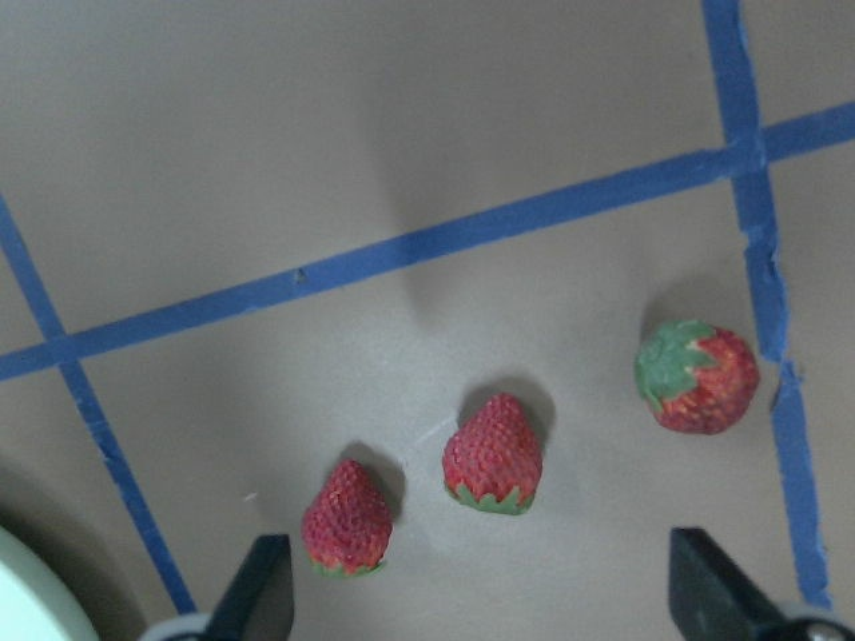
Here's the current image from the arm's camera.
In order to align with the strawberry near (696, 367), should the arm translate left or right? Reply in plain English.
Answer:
Measured against the claw, the strawberry near (696, 367) lies right.
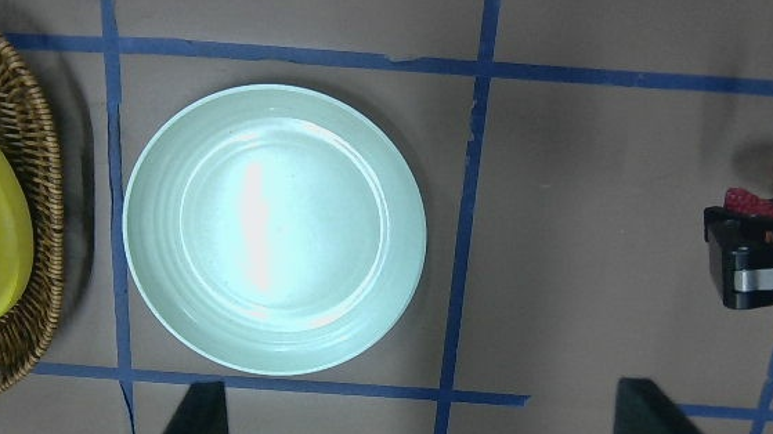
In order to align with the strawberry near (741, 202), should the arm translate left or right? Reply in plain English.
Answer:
Measured against the claw, the strawberry near (741, 202) lies right.
